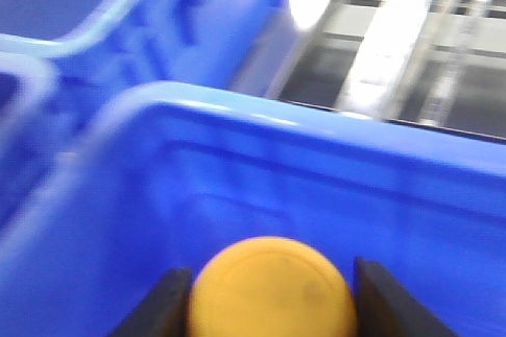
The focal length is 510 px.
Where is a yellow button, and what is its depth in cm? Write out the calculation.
Position in the image: (271, 318)
Edges: (188, 327), (356, 327)
Apparent size = 356 - 188 = 168 px
Physical size ≈ 3.4 cm
Depth = focal length * physical size / apparent size = 510 * 3.4 / 168 = 10.3 cm
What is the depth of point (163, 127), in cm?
26.5
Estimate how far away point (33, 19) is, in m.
0.619
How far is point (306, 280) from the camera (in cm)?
11.6
